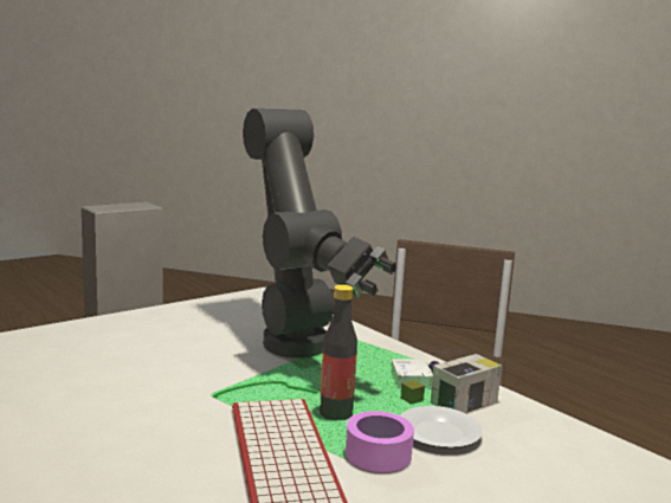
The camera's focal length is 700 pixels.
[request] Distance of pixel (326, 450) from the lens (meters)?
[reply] 1.09 metres
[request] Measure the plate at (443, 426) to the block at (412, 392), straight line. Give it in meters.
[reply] 0.10 metres
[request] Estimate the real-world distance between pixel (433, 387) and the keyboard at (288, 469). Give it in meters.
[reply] 0.37 metres
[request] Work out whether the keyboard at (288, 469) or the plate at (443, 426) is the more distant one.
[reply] The plate
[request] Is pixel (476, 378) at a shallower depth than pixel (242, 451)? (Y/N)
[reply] N
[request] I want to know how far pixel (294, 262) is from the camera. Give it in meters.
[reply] 1.32 metres
